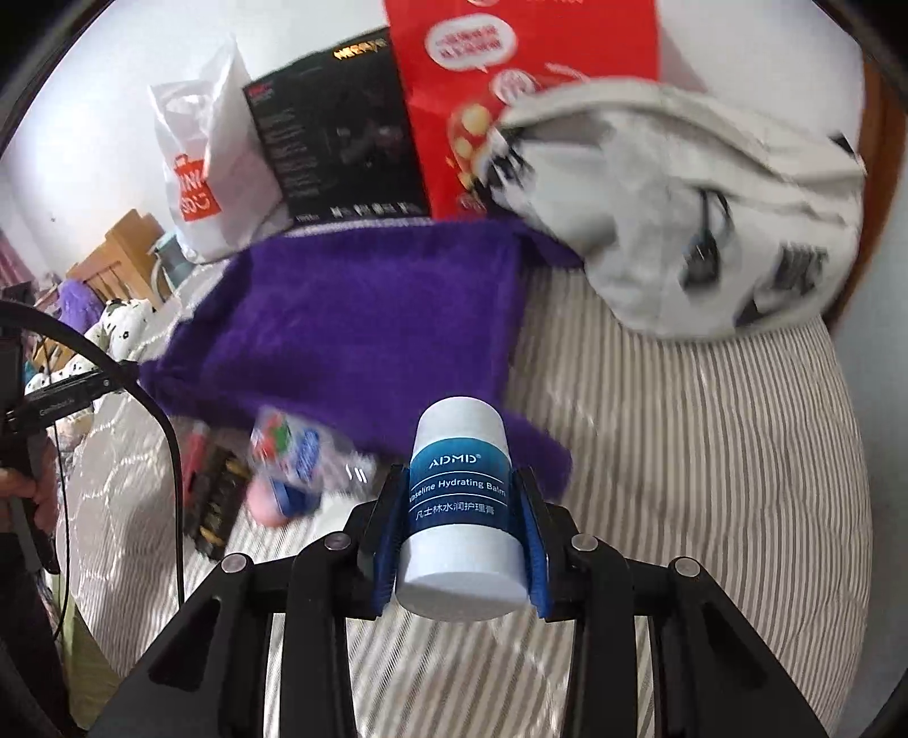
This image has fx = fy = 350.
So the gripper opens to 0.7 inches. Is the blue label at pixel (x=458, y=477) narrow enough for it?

No.

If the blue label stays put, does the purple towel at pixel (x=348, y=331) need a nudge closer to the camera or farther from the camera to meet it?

Closer.

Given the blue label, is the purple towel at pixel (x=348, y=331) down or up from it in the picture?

Up.

